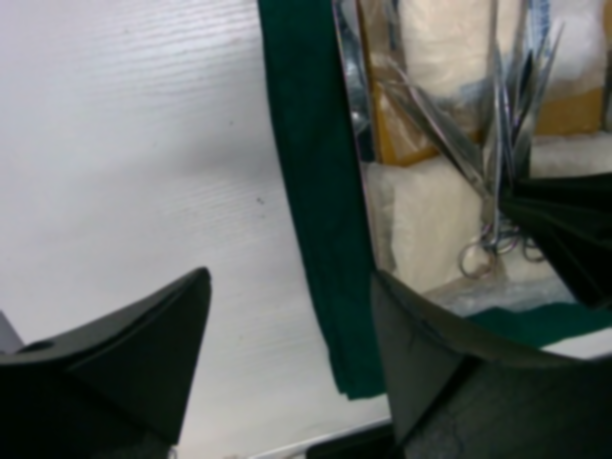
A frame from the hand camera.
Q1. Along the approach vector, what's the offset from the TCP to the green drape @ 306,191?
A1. About 9 cm.

